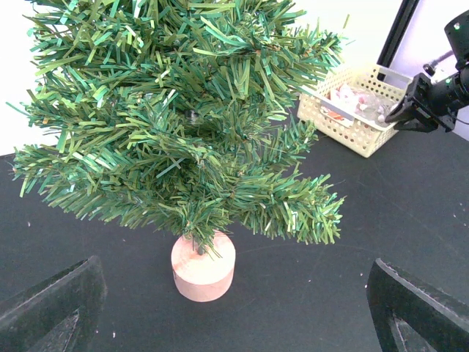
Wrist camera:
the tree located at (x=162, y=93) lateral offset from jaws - 4.6 cm to the left
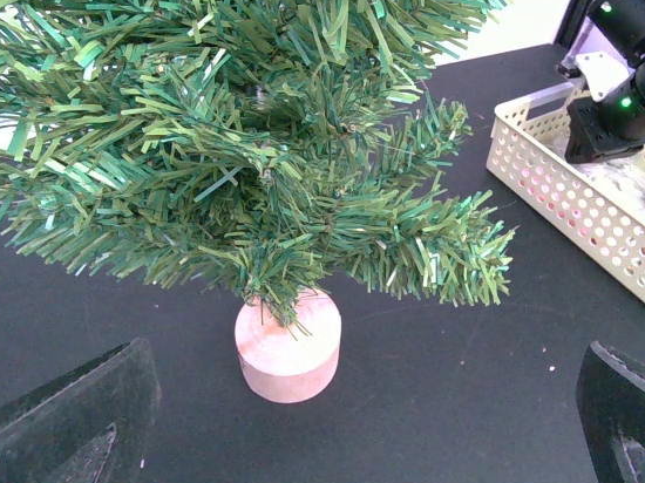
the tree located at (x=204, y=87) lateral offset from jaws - 5.9 cm to the left
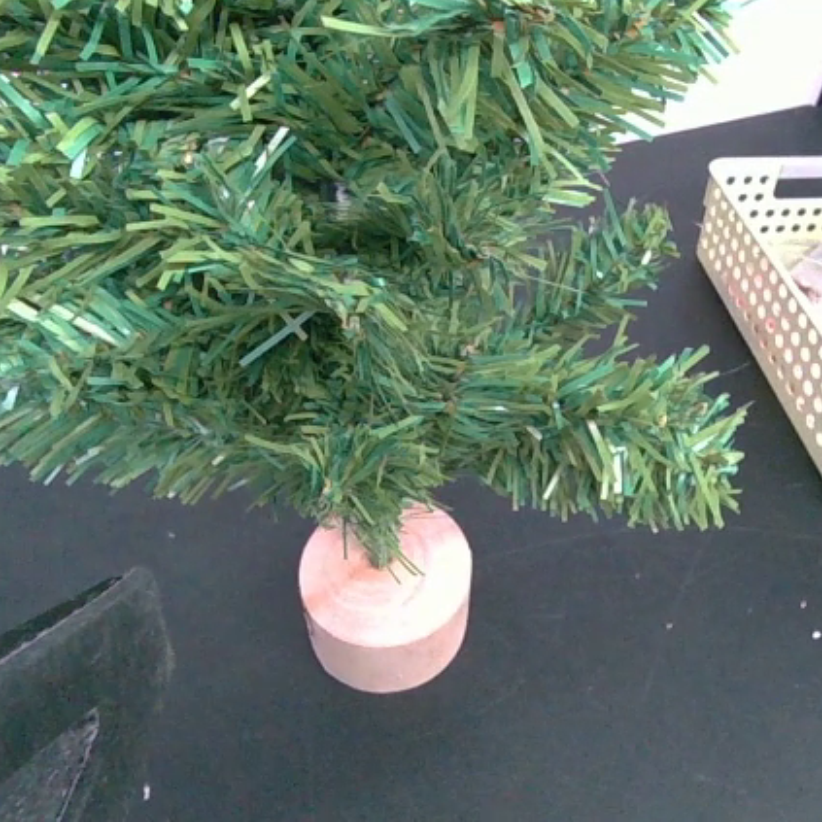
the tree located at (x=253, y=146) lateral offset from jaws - 6.1 cm to the left
